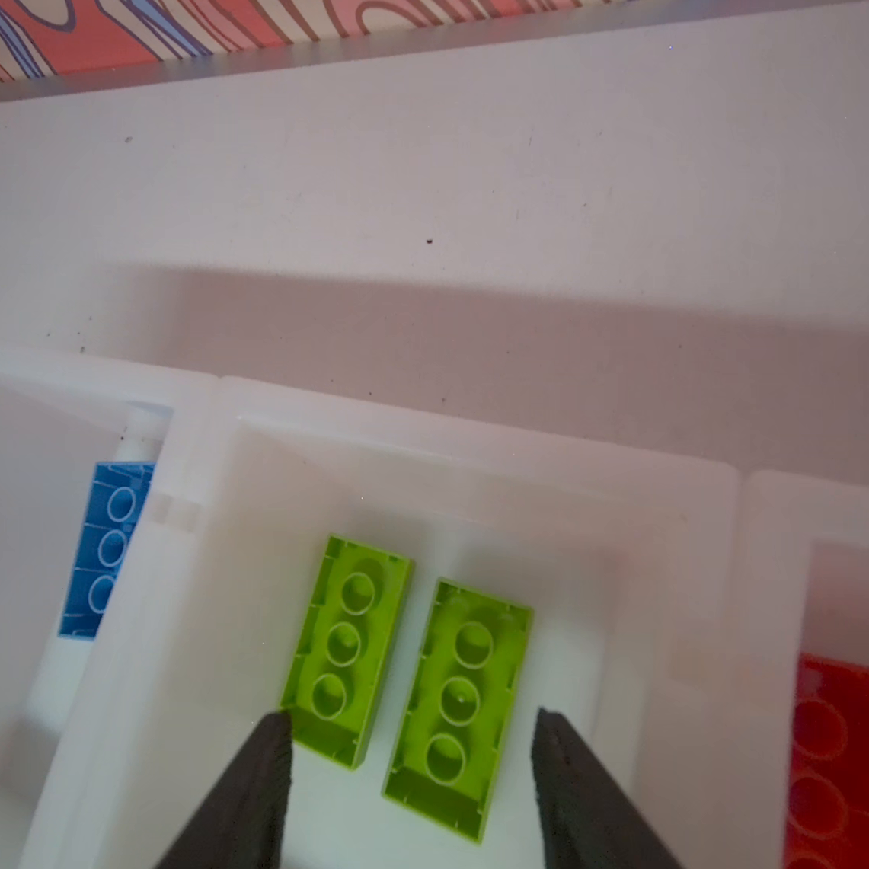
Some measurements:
- If the robot grabbed the blue lego near <121, 479> when it meant to grab the lime green lego near <471, 656>, did it err to the right or left?
= left
- Leave the rightmost of the two items and take the other. Which one gets taken, the blue lego near <121, 479> or the lime green lego near <471, 656>?
= the blue lego
- If you convert top-origin pixel y to y-up coordinates using y' = height - y, which has the larger y', the lime green lego near <471, 656> or the blue lego near <121, 479>?
= the blue lego
